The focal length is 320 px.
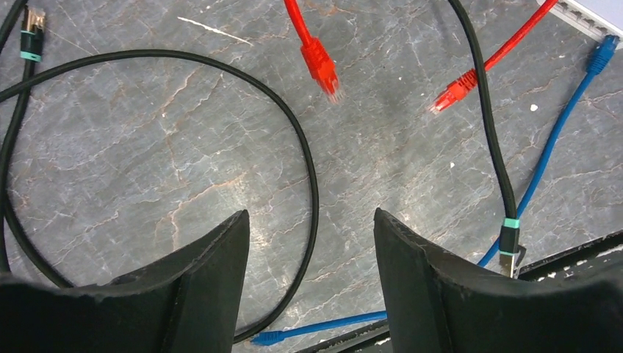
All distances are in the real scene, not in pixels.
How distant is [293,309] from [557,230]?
0.278m

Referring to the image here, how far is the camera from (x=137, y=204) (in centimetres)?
29.3

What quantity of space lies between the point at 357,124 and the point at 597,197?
0.846ft

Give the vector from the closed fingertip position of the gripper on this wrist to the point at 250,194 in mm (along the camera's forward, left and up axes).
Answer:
(149, 60, 3)

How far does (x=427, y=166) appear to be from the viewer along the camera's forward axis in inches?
12.06

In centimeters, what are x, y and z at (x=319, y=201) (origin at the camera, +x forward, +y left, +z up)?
(30.3, -0.2, -2.2)

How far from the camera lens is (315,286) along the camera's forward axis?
310 millimetres

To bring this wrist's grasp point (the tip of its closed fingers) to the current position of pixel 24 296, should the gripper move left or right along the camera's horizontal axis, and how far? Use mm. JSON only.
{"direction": "left", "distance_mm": 32}

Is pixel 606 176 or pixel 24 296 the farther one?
pixel 606 176

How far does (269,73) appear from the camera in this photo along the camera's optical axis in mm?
289

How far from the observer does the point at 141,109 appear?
0.285 meters

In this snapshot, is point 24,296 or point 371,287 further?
point 371,287

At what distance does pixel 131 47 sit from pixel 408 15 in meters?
0.252

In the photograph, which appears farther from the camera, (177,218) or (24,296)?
(177,218)

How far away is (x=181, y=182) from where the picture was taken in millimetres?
293

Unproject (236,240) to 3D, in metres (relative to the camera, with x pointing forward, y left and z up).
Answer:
(0.118, 0.030, -0.023)

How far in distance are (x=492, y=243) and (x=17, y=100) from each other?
0.457 metres

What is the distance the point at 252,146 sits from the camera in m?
0.294

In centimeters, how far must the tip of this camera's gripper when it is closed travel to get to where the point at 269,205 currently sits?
15.7

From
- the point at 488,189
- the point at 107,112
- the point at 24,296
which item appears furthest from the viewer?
the point at 488,189

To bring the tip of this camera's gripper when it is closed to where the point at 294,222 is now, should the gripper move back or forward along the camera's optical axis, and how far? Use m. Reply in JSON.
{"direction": "forward", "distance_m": 0.154}

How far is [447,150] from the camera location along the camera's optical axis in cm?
30.6

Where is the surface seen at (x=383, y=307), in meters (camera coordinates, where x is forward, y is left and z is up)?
(0.316, -0.066, -0.128)

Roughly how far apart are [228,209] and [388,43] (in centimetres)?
21.4

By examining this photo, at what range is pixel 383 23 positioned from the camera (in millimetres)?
292

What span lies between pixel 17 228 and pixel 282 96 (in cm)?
26.7

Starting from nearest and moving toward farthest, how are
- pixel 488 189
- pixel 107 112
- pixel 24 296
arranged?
pixel 24 296 → pixel 107 112 → pixel 488 189
